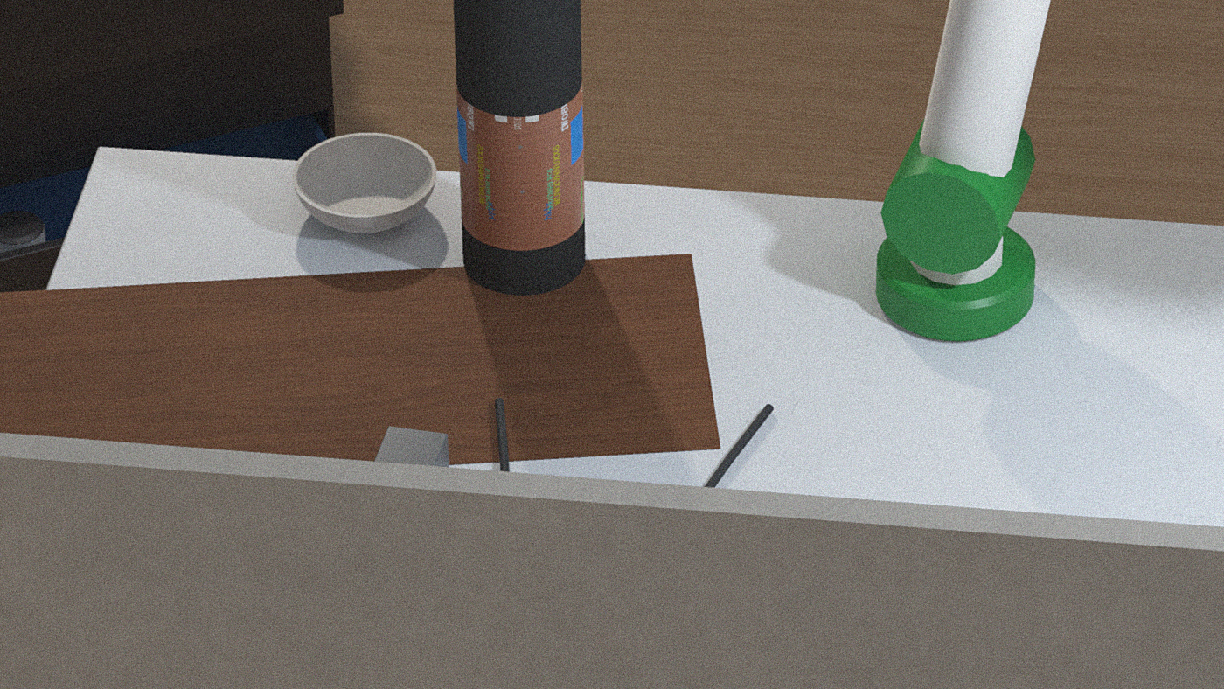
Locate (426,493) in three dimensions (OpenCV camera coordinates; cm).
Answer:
(-10.0, 8.0, 280.2)

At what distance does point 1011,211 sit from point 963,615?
866 mm

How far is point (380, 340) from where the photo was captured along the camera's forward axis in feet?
12.055

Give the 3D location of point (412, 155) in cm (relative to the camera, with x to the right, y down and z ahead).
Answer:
(-14.6, -13.8, 380.9)

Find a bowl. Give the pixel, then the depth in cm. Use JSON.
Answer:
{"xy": [365, 181], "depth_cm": 381.8}

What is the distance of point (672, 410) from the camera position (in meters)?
3.608

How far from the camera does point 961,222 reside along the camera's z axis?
11.835ft

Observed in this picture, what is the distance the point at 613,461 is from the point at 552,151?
0.761 ft

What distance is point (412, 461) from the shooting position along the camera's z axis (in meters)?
3.512

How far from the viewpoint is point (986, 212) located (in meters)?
3.595

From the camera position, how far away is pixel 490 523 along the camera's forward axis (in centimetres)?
280.9

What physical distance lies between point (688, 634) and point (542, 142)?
2.809ft

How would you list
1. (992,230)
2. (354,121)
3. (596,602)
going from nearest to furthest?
(596,602) → (992,230) → (354,121)

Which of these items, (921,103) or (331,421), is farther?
(921,103)

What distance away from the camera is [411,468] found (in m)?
2.815

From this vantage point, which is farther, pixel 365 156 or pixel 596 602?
pixel 365 156

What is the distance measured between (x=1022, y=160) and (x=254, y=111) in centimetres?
159.6

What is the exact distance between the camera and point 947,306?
364.5cm
